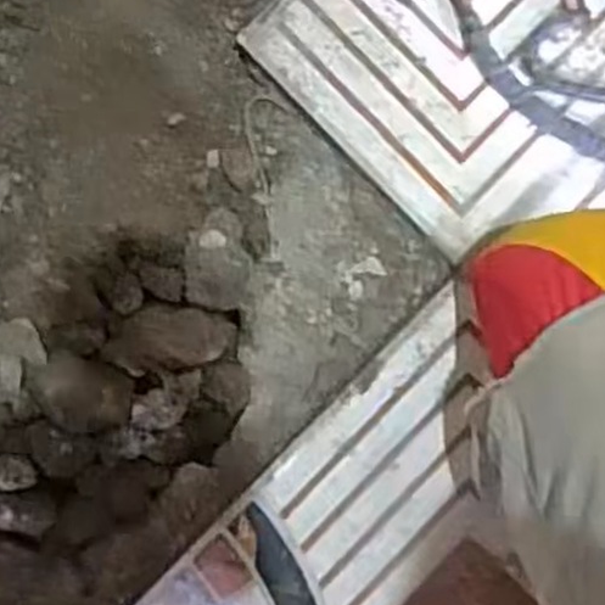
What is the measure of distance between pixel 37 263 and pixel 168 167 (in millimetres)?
111

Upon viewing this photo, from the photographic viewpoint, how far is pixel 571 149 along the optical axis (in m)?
0.61

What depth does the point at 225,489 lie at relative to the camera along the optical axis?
2.025 ft

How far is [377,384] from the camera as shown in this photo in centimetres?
59.8

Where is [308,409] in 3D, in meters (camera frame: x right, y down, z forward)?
(0.002, 0.069, 0.615)

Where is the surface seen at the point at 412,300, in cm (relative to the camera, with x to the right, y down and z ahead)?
(7.1, -0.3, 62.1)

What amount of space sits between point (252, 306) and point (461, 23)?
9.14 inches

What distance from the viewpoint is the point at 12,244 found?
59.0cm

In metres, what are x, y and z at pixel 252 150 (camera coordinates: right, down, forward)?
(-0.034, -0.104, 0.613)

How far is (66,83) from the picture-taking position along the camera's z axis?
59.3cm

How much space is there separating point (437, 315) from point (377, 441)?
0.09 m

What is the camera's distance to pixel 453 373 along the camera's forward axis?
0.61m

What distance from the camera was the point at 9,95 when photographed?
58.8cm

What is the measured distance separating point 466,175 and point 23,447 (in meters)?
0.35

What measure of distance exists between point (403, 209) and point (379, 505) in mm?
190

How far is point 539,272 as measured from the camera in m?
0.51

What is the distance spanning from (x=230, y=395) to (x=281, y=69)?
8.82 inches

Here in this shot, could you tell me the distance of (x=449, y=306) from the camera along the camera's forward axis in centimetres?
60.7
